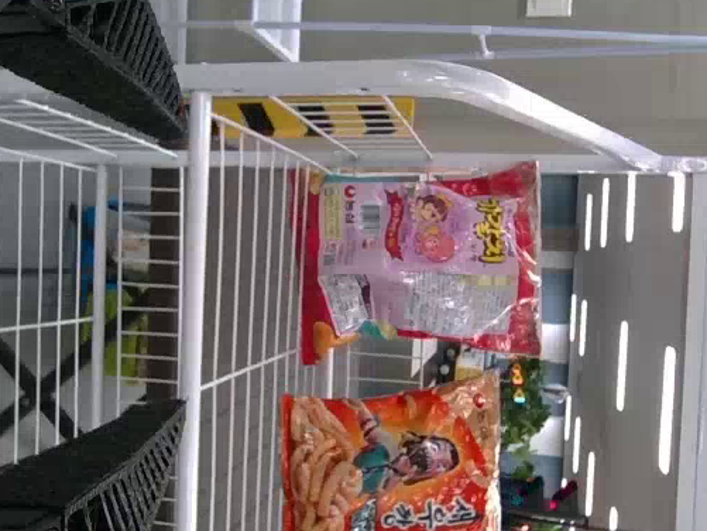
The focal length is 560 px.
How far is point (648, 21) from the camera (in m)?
1.40
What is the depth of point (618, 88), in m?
1.43
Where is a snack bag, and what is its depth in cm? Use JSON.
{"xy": [390, 472], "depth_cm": 49.9}
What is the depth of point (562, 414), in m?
6.38
